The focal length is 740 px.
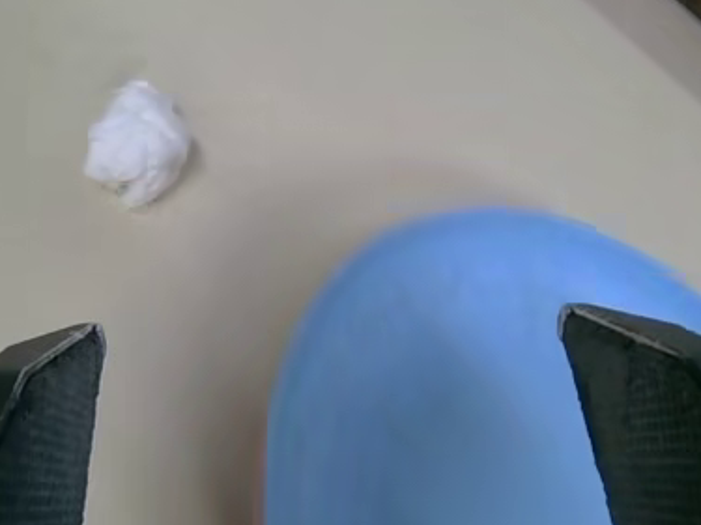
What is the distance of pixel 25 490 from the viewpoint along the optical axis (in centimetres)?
6.7

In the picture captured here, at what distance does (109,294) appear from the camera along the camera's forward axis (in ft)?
0.664

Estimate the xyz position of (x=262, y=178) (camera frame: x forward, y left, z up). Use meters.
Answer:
(0.250, 0.030, 0.028)

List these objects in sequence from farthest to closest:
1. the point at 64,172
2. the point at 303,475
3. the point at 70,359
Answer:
the point at 64,172 > the point at 303,475 > the point at 70,359

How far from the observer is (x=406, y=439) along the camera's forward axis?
0.672 ft

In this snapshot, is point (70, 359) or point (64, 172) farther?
point (64, 172)

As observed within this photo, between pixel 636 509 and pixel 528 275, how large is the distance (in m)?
0.163

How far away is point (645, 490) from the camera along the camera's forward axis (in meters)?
0.085

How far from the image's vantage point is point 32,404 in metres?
0.071

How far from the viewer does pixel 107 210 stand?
0.715ft

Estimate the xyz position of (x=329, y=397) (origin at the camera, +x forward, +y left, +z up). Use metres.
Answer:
(0.192, 0.006, -0.035)

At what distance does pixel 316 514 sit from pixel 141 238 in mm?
98

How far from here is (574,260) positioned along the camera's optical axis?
25.3 cm

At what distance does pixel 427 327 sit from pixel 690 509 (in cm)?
14.6

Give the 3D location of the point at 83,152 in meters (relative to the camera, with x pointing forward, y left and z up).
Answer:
(0.226, 0.084, 0.035)

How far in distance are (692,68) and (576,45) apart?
8.5 cm

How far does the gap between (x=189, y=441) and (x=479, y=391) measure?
0.297ft

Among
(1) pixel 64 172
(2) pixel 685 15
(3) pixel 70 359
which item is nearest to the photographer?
(3) pixel 70 359

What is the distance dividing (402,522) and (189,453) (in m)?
0.058

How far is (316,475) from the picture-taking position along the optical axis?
7.00 inches

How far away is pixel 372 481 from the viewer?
19.1 cm

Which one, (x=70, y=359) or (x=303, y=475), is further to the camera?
(x=303, y=475)

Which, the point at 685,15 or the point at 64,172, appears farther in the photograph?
the point at 685,15
